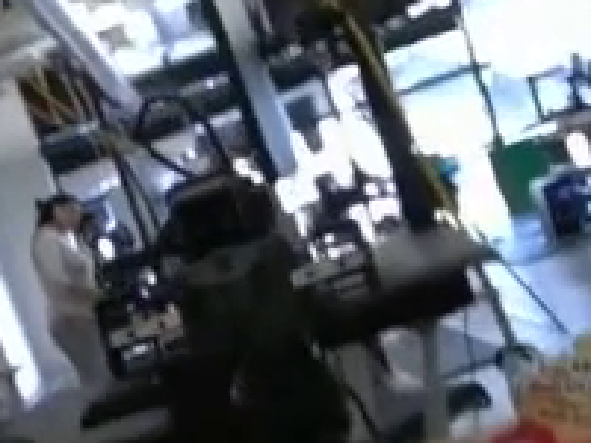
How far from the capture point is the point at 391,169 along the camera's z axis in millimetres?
1621

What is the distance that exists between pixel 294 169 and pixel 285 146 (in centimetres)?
3.0

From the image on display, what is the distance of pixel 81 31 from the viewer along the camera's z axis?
478.6 centimetres

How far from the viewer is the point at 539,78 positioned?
549.5 centimetres

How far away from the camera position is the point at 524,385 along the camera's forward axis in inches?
26.72

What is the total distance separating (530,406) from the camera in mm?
672

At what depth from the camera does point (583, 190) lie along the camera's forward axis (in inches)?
214.88

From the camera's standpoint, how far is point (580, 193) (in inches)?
215.05

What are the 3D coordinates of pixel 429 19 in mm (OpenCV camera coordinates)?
(719, -1093, 5506)

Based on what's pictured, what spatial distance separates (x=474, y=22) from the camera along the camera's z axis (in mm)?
5515

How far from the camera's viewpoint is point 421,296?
3.839 ft

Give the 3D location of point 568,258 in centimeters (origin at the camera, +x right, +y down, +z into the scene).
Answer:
(150.0, 21.9, 548.1)

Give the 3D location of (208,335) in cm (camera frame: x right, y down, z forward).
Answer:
(-5.6, 7.2, 59.9)
